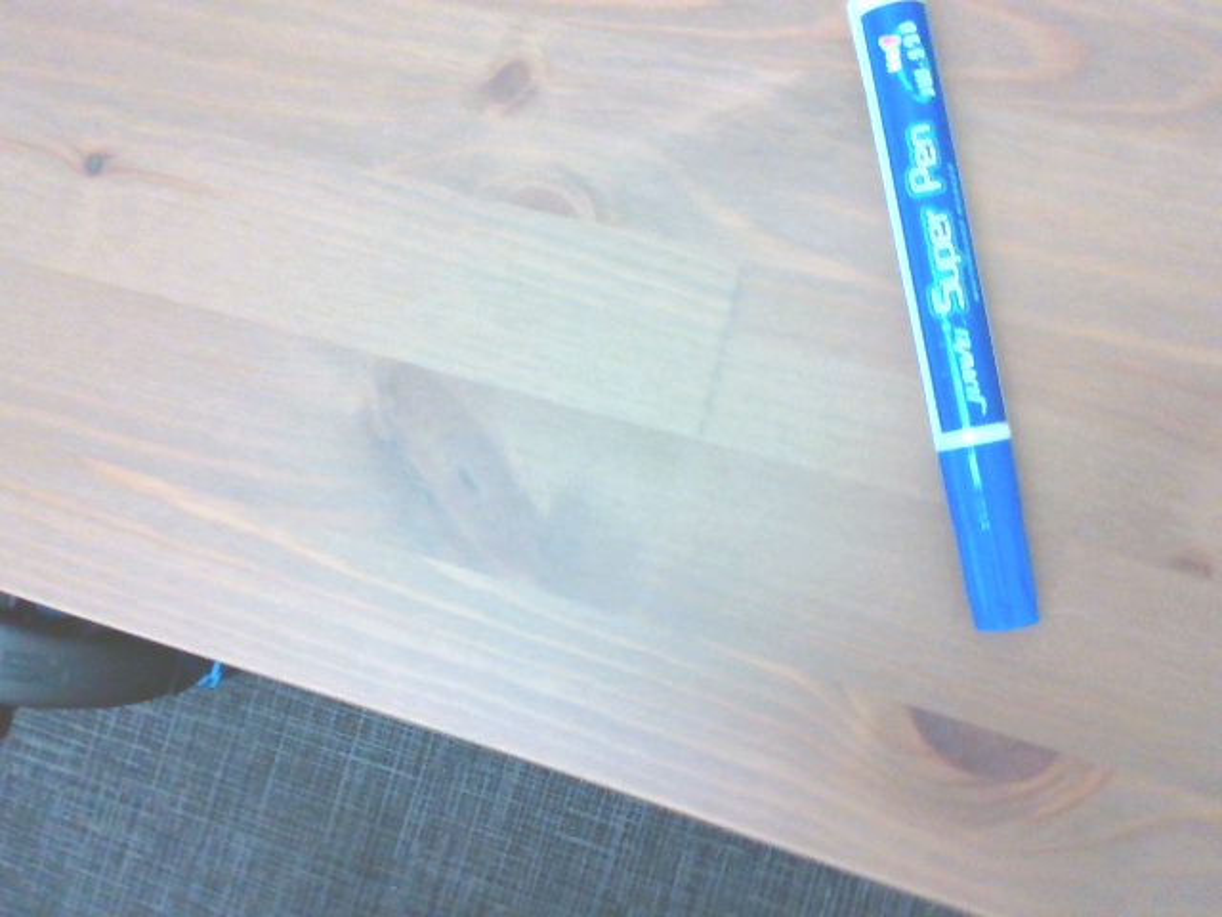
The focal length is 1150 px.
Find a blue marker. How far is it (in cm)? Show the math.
Pixel: (892, 39)
Edges: (912, 318), (985, 304)
Apparent size = sqrt((985 - 912)**2 + (318 - 304)**2) = 74 px
Actual size ~ 1.6 cm
Distance = focal length * actual size / apparent size = 1150 * 1.6 / 74 = 24.9 cm
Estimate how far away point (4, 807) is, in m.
1.055
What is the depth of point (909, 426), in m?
0.272
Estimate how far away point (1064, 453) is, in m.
0.267
